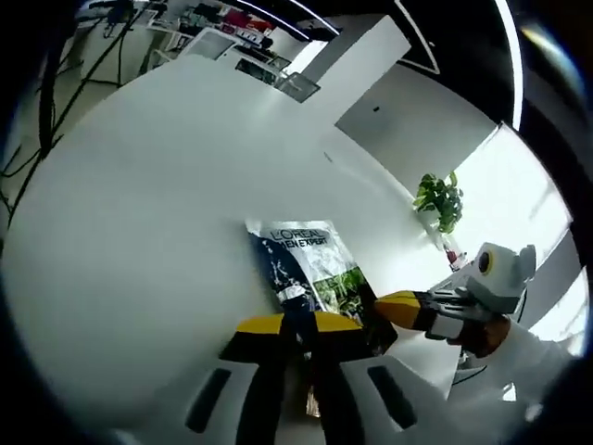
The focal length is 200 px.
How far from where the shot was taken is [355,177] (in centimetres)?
49.9

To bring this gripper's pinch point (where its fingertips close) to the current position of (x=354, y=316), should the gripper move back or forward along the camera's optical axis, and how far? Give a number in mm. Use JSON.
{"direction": "forward", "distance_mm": 26}

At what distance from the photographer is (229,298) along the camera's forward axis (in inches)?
4.50

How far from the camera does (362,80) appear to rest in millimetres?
2225

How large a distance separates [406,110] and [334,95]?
1.24m

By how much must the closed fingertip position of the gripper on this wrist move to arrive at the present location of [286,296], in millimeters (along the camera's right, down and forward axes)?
(-7, 2, 8)

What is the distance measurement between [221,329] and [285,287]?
0.183 ft

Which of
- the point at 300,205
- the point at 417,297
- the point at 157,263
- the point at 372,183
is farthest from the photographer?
the point at 372,183

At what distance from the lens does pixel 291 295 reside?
0.13 meters

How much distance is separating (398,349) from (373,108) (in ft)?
12.04

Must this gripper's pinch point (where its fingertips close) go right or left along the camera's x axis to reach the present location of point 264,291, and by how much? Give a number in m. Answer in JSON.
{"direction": "left", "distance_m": 0.023}

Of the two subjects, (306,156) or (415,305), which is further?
(306,156)

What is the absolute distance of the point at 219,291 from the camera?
0.369 ft

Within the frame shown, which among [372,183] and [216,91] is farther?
[372,183]

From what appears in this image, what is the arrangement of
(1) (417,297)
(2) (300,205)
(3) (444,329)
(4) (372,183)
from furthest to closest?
(4) (372,183), (2) (300,205), (1) (417,297), (3) (444,329)

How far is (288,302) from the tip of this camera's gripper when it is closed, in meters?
0.01

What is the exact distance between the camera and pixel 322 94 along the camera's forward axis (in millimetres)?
2334

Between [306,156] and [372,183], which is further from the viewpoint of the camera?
[372,183]

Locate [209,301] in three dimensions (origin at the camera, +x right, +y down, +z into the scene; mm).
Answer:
(-55, 48, 104)

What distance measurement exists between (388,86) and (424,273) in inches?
145.76

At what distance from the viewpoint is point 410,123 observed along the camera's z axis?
241.9 centimetres

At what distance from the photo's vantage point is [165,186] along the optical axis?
12.9cm

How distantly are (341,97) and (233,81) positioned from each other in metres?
2.58

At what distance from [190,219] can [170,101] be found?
0.22m

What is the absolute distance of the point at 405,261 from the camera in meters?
0.37

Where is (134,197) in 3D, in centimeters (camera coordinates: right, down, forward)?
(-12.1, -1.9, 10.4)

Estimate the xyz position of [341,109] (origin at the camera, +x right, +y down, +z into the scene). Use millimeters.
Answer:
(638, -1739, 2612)
